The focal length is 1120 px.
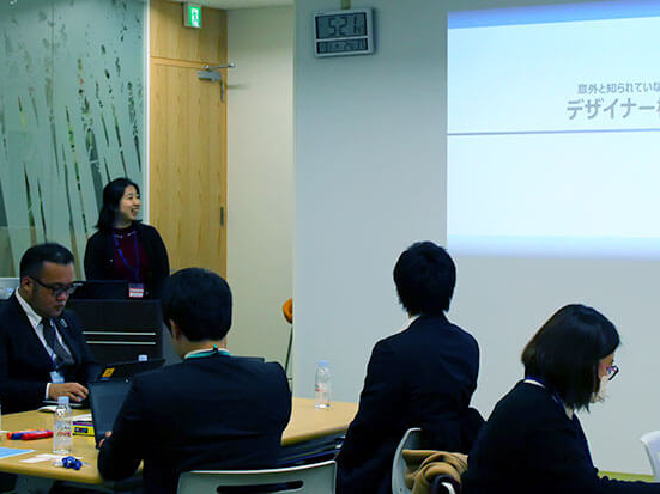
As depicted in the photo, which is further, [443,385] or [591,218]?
[591,218]

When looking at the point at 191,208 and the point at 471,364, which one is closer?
the point at 471,364

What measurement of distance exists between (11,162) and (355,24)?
9.22ft

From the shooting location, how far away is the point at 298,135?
713 centimetres

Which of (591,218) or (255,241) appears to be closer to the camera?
(591,218)

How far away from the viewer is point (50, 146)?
27.4 feet

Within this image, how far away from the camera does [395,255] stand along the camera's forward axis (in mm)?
6825

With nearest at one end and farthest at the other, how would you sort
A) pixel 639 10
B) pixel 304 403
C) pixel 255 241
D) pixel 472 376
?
pixel 472 376, pixel 304 403, pixel 639 10, pixel 255 241

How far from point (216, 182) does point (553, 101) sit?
401 cm

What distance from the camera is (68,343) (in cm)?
489

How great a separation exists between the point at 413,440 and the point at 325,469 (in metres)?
0.60

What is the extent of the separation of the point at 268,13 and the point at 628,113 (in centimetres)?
418

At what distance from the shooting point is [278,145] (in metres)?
9.52

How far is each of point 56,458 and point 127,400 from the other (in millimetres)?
608

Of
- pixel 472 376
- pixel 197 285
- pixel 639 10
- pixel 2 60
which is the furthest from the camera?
pixel 2 60

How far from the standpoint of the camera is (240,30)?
9657 mm

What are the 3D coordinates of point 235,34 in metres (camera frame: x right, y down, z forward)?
(-0.81, -1.84, 9.68)

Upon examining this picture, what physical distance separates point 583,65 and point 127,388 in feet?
11.5

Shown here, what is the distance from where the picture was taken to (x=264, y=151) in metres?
9.58

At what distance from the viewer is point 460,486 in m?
3.23

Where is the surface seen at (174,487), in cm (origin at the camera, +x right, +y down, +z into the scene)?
(-44, 68, 320)

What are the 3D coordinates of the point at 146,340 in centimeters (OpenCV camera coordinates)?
(-112, 57, 690)

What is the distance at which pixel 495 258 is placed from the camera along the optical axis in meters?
6.54
